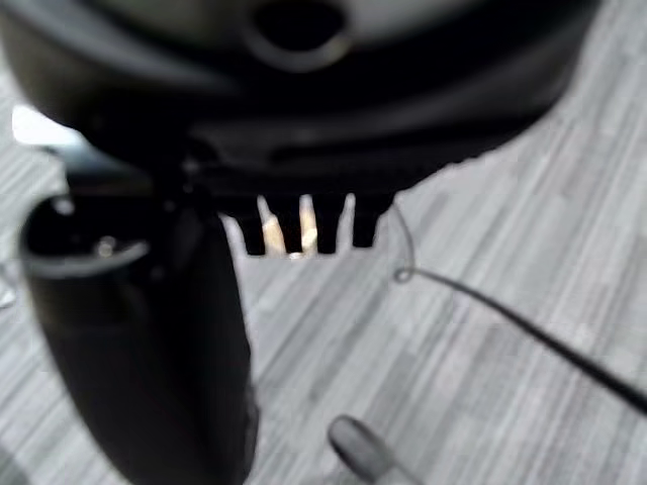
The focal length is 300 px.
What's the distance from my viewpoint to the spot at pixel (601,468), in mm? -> 593
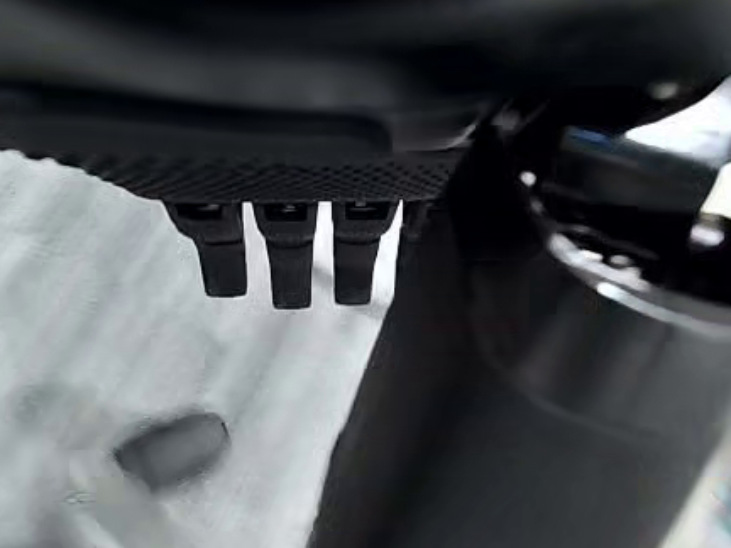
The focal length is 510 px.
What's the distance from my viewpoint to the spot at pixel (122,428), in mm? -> 578
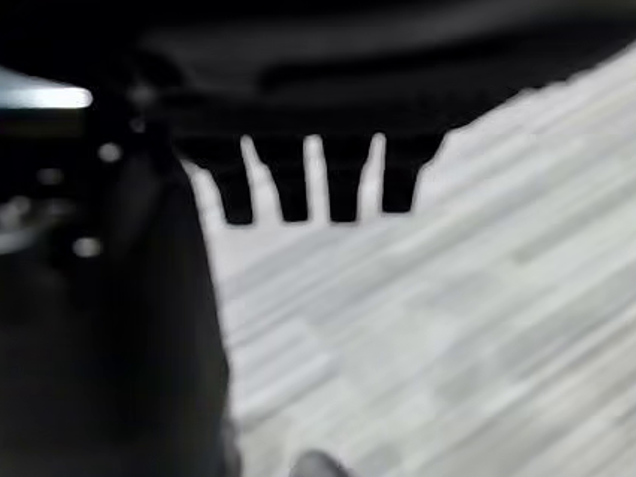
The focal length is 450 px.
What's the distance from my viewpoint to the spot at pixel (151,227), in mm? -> 82
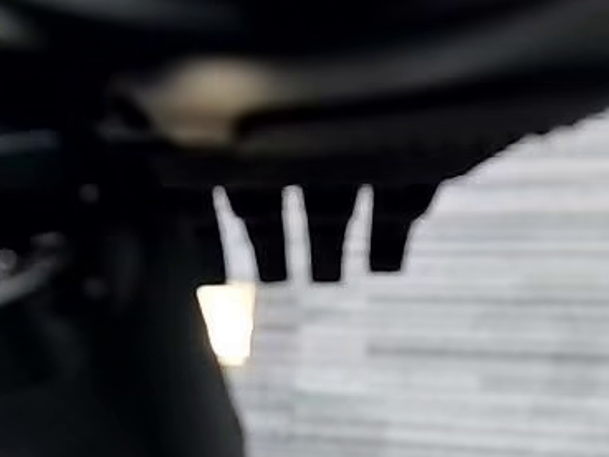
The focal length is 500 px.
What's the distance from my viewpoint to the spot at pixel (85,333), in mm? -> 66
